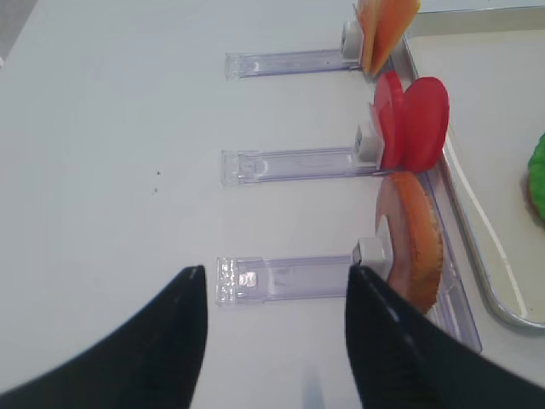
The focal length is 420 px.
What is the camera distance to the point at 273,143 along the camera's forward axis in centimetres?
42.5

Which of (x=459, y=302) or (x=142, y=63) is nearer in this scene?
(x=459, y=302)

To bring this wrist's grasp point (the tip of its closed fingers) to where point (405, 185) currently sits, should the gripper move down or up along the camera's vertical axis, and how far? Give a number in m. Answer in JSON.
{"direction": "up", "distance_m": 0.028}

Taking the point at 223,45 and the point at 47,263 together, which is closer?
the point at 47,263

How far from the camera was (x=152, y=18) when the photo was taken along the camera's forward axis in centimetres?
57.5

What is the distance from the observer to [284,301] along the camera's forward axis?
0.33 meters

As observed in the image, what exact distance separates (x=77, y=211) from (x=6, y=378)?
147 millimetres

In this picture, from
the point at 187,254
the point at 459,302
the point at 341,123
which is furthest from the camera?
the point at 341,123

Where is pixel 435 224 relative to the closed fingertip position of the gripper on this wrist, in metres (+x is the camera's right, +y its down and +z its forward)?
(0.092, -0.005, 0.119)

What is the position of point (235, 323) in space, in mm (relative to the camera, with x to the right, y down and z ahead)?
(-29, 106, 322)

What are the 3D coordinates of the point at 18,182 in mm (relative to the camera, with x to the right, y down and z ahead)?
(-259, -3, 426)

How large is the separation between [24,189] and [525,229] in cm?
45.9

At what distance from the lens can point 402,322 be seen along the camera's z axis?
0.09 meters

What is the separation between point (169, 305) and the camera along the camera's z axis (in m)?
0.09

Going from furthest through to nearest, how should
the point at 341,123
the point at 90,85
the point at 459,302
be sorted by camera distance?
1. the point at 90,85
2. the point at 341,123
3. the point at 459,302

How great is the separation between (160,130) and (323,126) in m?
0.17

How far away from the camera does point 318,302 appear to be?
12.75 inches

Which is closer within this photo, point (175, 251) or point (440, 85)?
point (440, 85)

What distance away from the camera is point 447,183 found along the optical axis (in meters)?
0.35

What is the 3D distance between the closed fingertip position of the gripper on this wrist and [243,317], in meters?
0.22

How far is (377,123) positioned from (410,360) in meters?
0.31

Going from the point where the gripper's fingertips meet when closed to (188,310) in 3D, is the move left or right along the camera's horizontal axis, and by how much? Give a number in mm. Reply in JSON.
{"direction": "left", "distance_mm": 20}

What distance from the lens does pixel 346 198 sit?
0.38m

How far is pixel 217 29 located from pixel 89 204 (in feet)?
0.94

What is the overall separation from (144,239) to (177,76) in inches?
8.62

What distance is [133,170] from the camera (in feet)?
1.38

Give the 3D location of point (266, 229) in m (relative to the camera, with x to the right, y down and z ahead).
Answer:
(-0.006, 0.039, 0.367)
